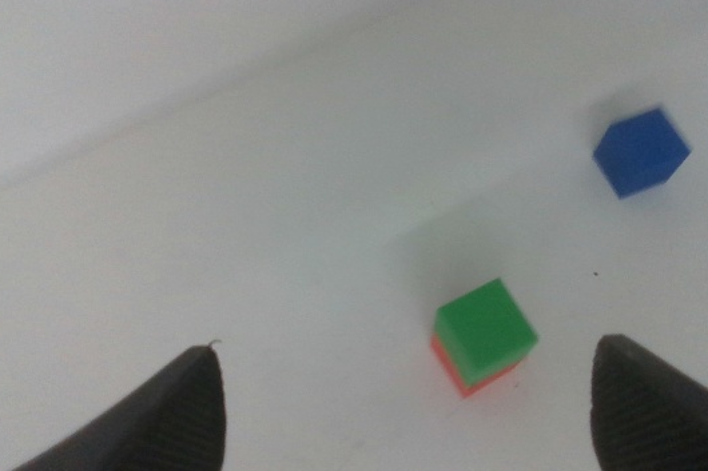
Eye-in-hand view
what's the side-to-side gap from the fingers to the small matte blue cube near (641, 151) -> Estimate: 20.7 centimetres right.
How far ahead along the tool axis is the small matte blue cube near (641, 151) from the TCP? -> Something like 39.3 centimetres.
